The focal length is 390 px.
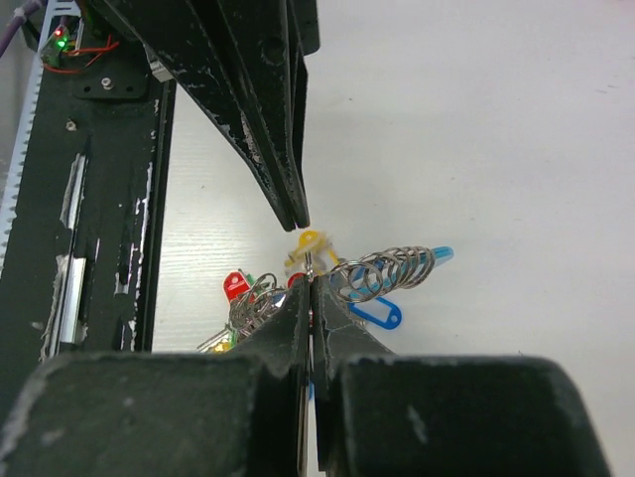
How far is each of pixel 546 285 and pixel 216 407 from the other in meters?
0.373

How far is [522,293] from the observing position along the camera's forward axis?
33.6 cm

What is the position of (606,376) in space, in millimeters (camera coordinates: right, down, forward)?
(240, 113, 318)

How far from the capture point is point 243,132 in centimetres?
14.2

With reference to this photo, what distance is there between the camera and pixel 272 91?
0.432 feet

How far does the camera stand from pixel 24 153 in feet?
1.155

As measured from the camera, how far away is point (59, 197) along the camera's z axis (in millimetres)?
340

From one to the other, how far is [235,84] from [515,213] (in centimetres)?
31.3

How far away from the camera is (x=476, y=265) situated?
0.342 m

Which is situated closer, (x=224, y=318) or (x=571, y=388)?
(x=571, y=388)

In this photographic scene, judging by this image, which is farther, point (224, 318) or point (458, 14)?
point (458, 14)

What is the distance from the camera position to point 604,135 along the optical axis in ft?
1.272

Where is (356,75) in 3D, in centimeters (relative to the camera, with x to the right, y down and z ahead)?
(4.0, -16.9, 39.6)

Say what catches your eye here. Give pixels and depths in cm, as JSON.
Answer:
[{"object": "yellow-headed key", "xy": [310, 243], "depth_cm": 34.1}]

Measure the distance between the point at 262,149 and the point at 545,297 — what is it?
0.303 metres

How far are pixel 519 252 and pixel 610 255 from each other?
8.6 centimetres

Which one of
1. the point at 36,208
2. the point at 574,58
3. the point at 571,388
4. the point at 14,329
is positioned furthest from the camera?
the point at 574,58

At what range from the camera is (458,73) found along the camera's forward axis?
40.2 cm
